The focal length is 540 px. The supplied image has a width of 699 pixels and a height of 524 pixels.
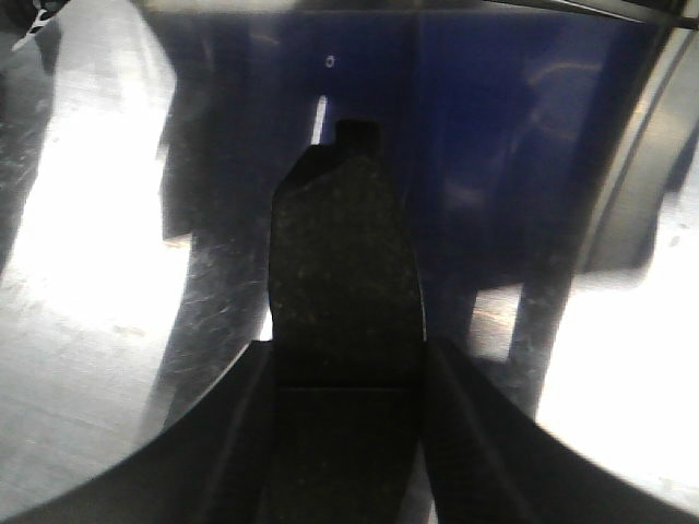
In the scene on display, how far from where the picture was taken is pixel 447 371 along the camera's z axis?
0.101 meters

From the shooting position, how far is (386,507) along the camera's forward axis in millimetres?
122

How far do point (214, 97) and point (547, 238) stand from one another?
0.245 m

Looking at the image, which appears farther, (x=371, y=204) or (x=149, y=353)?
(x=149, y=353)

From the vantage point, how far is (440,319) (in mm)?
280

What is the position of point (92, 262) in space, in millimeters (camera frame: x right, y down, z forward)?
(-147, 12, 313)

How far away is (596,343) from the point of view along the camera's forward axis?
0.860 ft

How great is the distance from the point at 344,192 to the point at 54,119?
1.136 feet

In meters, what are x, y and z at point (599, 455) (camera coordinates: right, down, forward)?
(0.109, 0.093, 0.237)

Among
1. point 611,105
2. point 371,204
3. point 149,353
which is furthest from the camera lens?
point 611,105

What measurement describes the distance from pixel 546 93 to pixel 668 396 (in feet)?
0.657

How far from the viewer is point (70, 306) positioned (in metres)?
0.296

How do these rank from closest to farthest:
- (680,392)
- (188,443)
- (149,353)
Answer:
1. (188,443)
2. (680,392)
3. (149,353)

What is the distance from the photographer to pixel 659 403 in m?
0.245

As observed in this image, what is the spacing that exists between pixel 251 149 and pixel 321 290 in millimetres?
263

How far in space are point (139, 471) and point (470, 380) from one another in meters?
0.057

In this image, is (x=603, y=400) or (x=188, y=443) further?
(x=603, y=400)

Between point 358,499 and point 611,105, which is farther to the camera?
point 611,105

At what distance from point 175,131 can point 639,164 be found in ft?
0.960

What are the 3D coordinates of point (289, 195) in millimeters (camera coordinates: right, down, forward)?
(-13, -10, 116)

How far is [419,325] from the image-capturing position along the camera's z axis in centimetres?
11.7

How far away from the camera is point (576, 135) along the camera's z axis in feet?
1.075

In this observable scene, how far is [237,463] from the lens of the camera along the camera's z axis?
0.080 m
